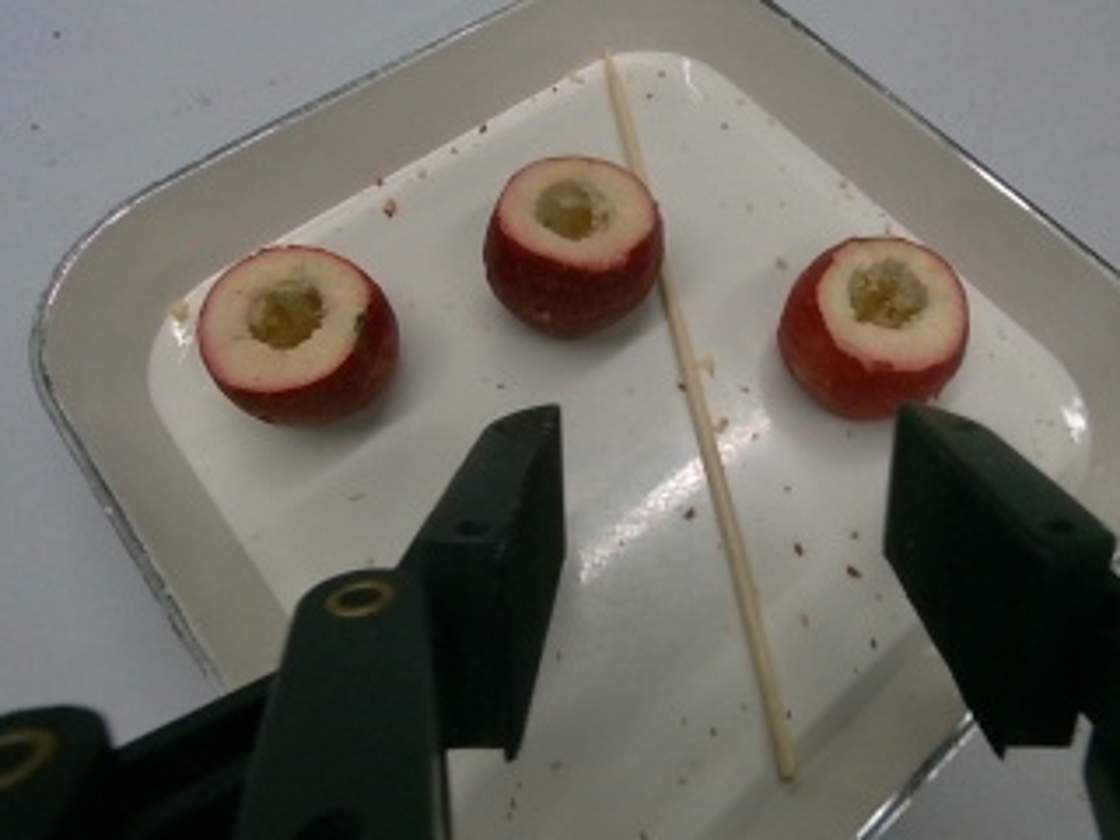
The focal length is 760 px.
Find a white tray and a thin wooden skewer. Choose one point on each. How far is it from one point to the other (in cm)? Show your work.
White tray: pixel (792, 162), depth ≈ 16.1 cm
Thin wooden skewer: pixel (747, 600), depth ≈ 12.1 cm
Gap across the image ≈ 8.5 cm
Depth gap = 16.1 - 12.1 = 4.0 cm
Straight-line distance = sqrt(gap across the image^2 + depth gap^2) = sqrt(8.5^2 + 4.0^2) = 9.4 cm
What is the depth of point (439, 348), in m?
0.138
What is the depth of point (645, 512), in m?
0.127
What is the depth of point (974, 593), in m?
0.076
